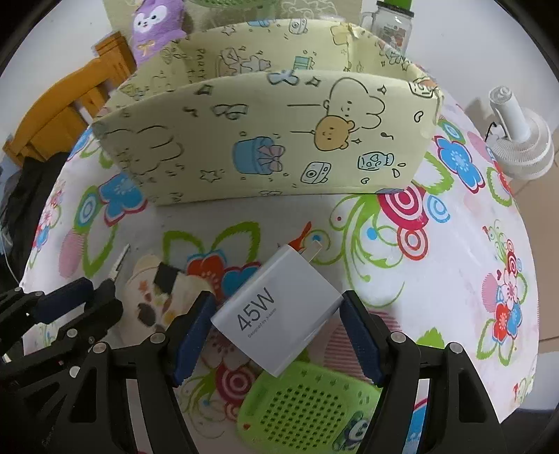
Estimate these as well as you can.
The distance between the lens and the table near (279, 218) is 15 centimeters.
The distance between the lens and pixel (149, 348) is 6 centimeters.
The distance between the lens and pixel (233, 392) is 11 centimeters.
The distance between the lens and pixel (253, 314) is 10 centimeters.
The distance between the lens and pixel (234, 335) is 9 centimeters.
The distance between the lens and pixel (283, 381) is 11 centimeters.
